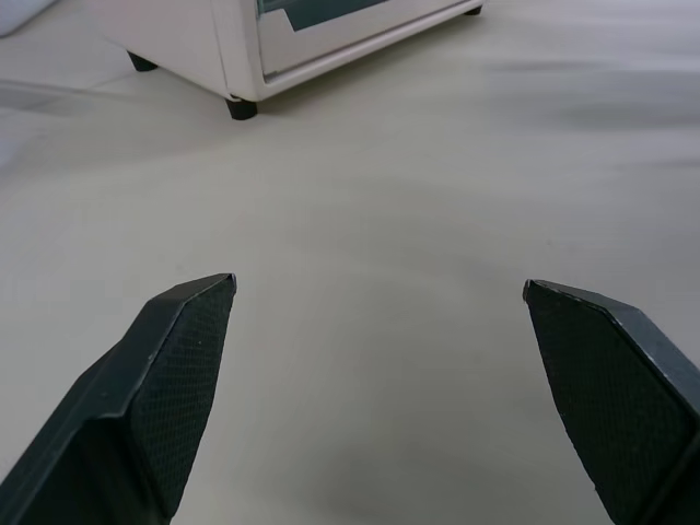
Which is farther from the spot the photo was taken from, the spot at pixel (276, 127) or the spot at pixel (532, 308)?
the spot at pixel (276, 127)

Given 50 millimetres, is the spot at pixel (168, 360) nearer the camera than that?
no

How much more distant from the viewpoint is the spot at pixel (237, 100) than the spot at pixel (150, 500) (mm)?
207 millimetres

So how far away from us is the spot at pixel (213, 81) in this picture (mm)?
268 millimetres

